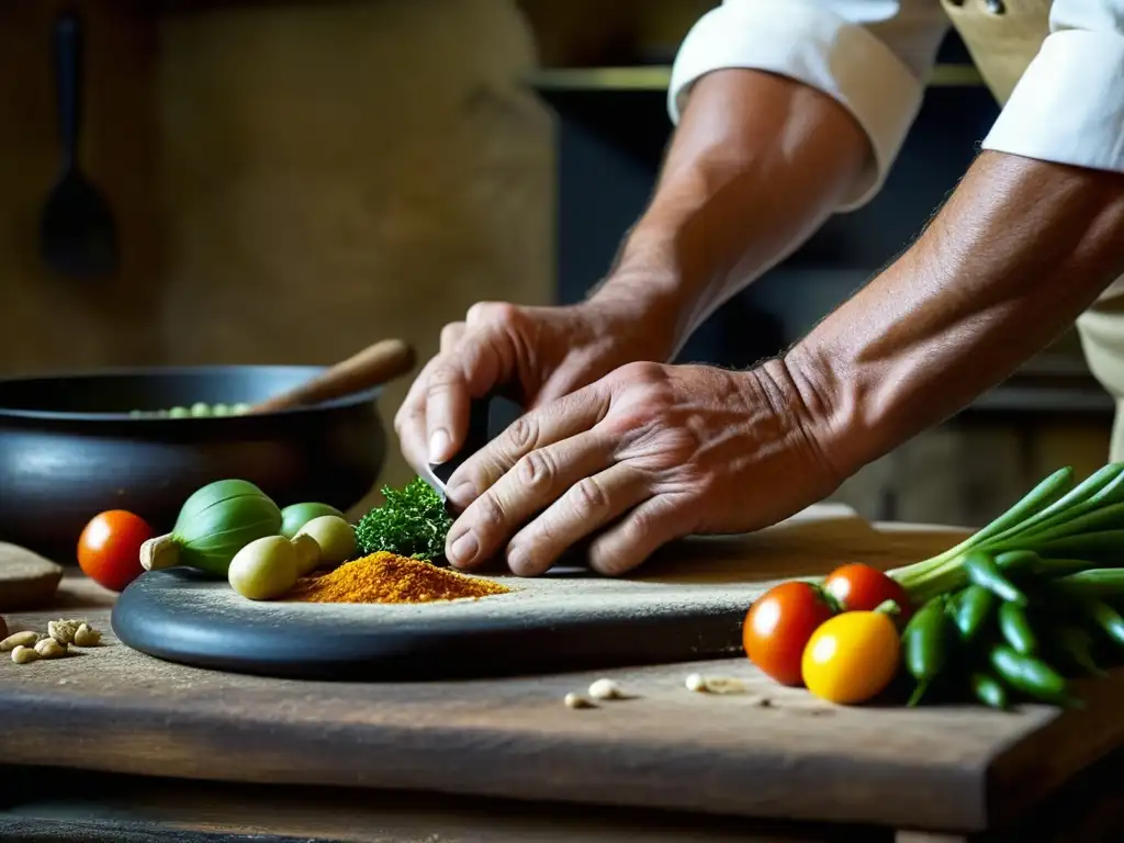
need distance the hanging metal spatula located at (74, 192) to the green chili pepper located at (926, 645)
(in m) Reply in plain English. Measured in 3D, the distance from the hanging metal spatula located at (74, 192) to the green chili pepper located at (926, 645) is 1.55 meters.
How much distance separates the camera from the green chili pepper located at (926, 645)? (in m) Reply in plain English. Along the camera's viewing axis, the green chili pepper located at (926, 645) is 0.87 meters out.
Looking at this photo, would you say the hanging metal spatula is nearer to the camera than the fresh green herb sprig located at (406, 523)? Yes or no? No.
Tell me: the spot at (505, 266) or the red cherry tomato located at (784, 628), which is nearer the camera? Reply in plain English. The spot at (505, 266) and the red cherry tomato located at (784, 628) differ in depth, and the closer of them is the red cherry tomato located at (784, 628).
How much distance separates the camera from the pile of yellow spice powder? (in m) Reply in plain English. The pile of yellow spice powder lies at roughly 0.98 meters from the camera.
